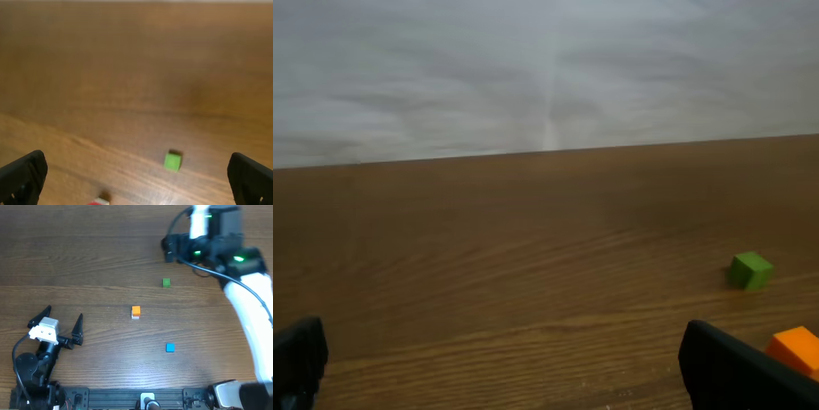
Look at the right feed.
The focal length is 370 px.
Does the green cube located at (752, 270) appear on the left or right relative to the tool tip? Answer in JSON. Answer: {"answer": "right"}
Estimate the distance between the camera and the green cube located at (752, 270). Measure in inches. Answer in JSON. Answer: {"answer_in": 14.5}
